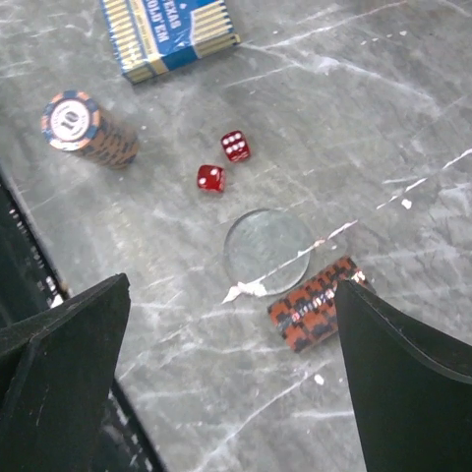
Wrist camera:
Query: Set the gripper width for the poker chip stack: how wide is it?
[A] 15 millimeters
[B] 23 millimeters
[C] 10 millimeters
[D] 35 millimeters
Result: [D]
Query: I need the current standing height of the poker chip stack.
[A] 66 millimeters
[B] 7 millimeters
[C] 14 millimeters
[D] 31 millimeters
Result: [A]
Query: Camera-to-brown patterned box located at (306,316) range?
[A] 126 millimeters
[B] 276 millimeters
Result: [B]
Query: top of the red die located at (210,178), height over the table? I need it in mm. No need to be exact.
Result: 17 millimeters
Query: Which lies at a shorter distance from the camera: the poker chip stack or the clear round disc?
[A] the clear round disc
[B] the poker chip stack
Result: [B]
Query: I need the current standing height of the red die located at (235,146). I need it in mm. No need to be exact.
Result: 17 millimeters
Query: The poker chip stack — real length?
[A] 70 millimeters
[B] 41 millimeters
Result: [A]
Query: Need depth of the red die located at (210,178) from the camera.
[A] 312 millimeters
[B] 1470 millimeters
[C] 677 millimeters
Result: [A]
